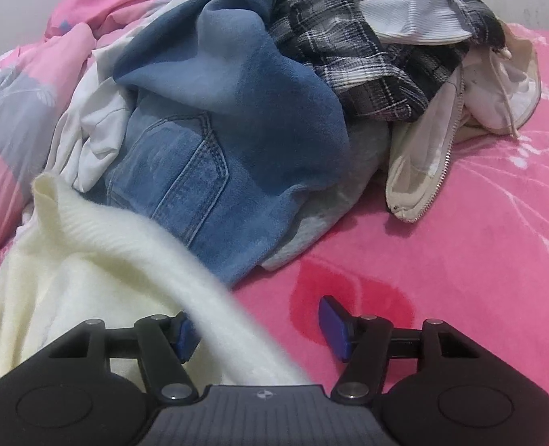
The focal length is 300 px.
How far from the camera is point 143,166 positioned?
8.38 inches

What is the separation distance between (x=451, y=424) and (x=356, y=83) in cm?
15.1

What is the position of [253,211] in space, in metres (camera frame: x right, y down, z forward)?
(-0.013, -0.007, 0.190)

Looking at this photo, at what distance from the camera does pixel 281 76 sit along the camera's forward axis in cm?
14.1

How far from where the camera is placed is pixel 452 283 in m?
0.141

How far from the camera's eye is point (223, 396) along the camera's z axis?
0.186 ft

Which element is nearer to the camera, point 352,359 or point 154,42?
point 352,359

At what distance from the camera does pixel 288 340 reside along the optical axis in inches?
5.98

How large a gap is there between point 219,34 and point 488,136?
0.735 ft

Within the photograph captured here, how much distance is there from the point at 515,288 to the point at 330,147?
13.2 centimetres

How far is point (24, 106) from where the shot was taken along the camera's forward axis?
328mm

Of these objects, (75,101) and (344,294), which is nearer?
(344,294)

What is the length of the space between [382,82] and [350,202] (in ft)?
0.260

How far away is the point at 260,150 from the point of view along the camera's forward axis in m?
0.174

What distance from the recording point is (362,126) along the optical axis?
6.53 inches

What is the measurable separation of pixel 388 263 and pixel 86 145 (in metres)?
0.305

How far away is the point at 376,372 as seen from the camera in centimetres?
6.3

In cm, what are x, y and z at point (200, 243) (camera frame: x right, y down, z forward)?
(-4.8, 1.4, 19.3)

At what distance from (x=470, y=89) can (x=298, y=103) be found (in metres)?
0.151

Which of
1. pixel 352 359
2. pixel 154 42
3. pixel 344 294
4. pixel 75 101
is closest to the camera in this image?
pixel 352 359

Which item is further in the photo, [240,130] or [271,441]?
[240,130]

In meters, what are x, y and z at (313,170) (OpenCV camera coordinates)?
(0.023, -0.030, 0.173)

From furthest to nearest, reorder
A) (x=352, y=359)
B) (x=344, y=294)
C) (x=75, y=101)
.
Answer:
(x=75, y=101) > (x=344, y=294) > (x=352, y=359)
